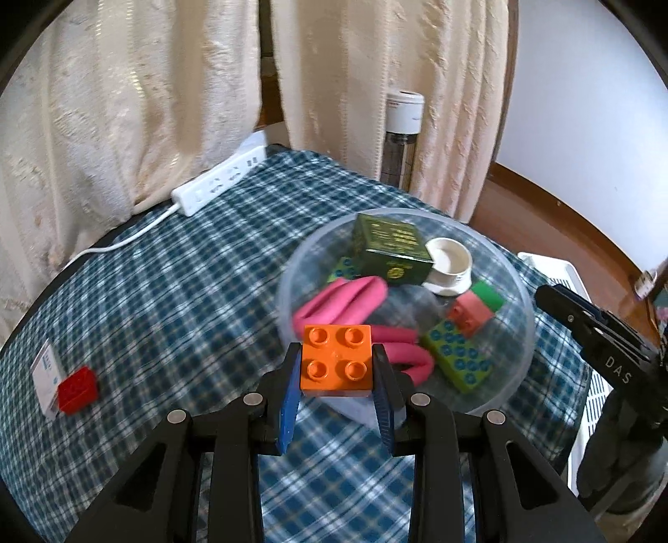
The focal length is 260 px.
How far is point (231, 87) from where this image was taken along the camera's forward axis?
0.26m

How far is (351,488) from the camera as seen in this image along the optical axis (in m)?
0.13

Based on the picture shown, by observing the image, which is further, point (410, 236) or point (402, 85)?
point (402, 85)

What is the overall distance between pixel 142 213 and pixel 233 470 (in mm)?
468

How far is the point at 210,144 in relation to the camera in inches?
11.53

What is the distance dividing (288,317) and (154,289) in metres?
0.19

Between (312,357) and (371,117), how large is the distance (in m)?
0.50

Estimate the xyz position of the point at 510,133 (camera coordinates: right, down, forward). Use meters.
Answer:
(1.568, -1.336, 1.605)

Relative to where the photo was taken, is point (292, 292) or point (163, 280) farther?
point (163, 280)

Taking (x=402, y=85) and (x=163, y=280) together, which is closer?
(x=163, y=280)

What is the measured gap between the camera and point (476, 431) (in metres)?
0.06

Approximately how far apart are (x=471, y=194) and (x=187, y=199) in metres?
1.40

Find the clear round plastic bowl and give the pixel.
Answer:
(527, 334)

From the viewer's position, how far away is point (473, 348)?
7.06 inches

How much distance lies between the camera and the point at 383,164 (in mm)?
571

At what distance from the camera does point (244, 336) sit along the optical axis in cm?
21.2

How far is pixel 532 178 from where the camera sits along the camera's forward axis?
5.520 feet

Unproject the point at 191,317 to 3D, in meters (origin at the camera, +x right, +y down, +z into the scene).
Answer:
(-0.142, 0.034, 0.226)
